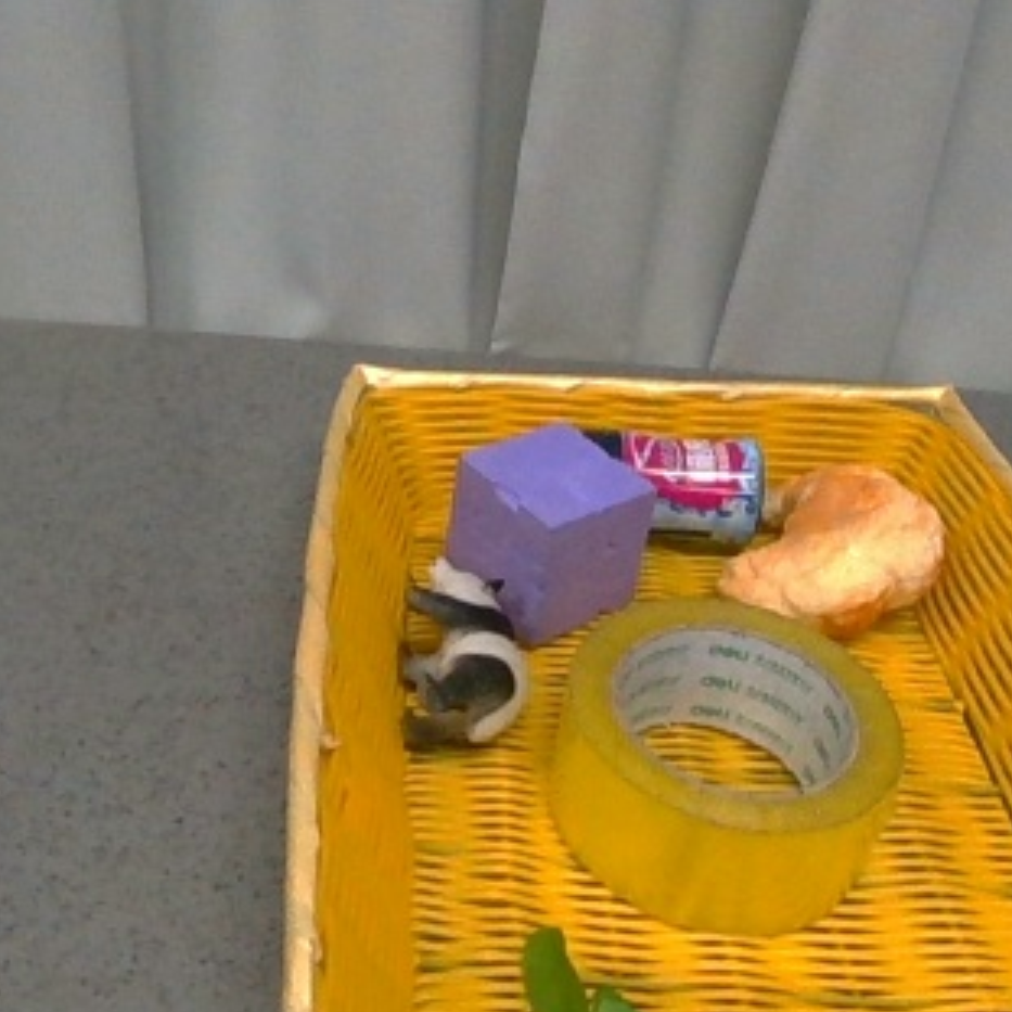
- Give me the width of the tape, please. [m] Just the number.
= 0.106
